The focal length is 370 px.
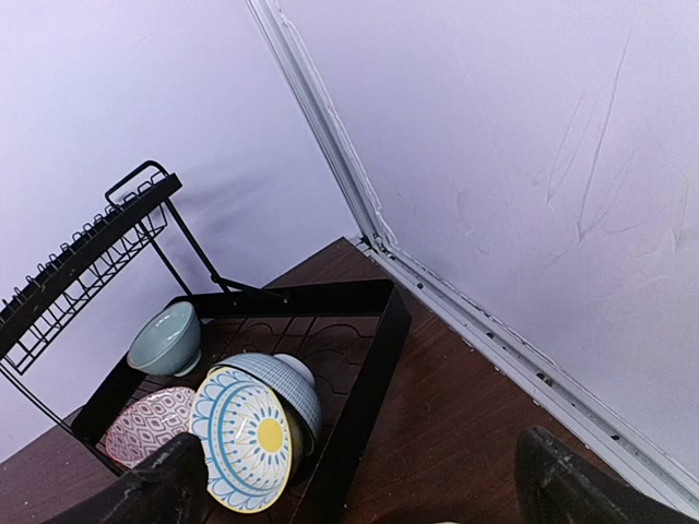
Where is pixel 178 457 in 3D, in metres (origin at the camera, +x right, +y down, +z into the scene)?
(-0.046, 0.052, 0.080)

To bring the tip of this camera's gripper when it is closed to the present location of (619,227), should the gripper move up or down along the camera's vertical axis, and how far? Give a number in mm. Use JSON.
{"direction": "up", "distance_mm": 73}

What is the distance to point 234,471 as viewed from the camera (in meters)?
0.280

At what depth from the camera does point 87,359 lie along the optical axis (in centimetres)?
52.0

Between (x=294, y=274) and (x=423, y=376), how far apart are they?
0.318 m

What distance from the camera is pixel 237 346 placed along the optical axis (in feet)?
1.522

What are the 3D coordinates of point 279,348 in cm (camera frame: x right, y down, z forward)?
(-9.0, 10.7, 43.0)

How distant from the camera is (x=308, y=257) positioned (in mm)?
620

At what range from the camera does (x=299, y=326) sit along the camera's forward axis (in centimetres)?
44.8

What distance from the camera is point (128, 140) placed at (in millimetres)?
444

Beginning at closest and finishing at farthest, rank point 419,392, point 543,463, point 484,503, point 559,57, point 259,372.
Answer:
point 543,463 < point 559,57 < point 484,503 < point 259,372 < point 419,392

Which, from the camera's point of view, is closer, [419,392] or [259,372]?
[259,372]

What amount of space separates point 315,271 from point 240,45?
1.192 feet

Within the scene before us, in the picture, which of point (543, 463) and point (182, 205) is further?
point (182, 205)

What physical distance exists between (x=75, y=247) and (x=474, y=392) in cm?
38.5

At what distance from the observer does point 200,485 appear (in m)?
0.091

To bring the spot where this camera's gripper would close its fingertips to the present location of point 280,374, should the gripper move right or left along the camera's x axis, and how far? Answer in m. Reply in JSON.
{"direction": "left", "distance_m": 0.059}

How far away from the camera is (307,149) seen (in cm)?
55.5

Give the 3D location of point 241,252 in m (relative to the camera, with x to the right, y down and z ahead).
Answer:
(-0.178, -0.010, 0.571)

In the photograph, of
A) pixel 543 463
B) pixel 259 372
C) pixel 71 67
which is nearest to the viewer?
pixel 543 463

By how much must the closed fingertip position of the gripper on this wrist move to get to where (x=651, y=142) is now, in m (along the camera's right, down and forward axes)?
(0.138, -0.110, 0.037)

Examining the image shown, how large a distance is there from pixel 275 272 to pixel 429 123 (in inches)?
15.06

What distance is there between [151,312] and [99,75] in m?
0.380

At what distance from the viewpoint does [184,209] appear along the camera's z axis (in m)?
0.509

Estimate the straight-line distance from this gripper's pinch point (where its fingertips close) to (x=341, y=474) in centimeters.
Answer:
20.1

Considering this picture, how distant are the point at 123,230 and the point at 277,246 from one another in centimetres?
30.4

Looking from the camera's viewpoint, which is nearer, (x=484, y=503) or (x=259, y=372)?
(x=484, y=503)
